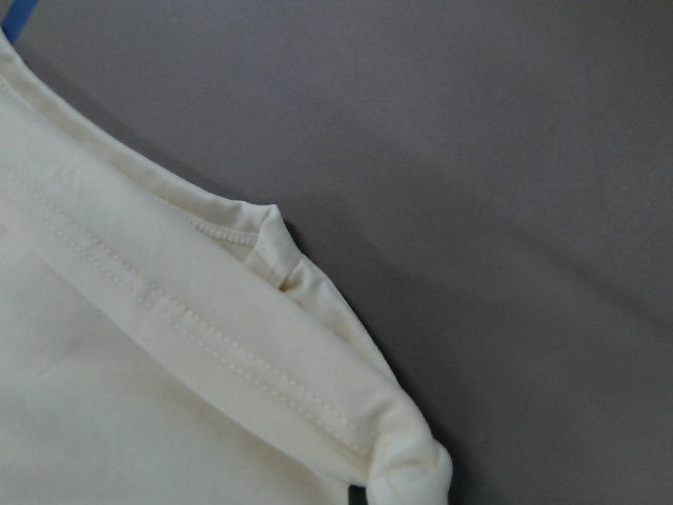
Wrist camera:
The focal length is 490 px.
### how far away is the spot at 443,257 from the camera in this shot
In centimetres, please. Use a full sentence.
From where the picture was taken, the spot at 443,257 is about 17.7 cm away.

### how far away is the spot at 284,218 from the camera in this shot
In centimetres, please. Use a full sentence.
From where the picture was taken, the spot at 284,218 is about 18.6 cm away.

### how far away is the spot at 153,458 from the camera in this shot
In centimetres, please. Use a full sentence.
From where the picture was taken, the spot at 153,458 is about 18.6 cm away.

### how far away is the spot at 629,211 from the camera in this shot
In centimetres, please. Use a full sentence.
From where the picture was taken, the spot at 629,211 is about 16.6 cm away.

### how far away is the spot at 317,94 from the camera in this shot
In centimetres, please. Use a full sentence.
From where the picture was taken, the spot at 317,94 is about 18.2 cm away.

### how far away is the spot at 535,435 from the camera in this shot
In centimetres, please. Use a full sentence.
From where the picture was taken, the spot at 535,435 is about 17.3 cm away.

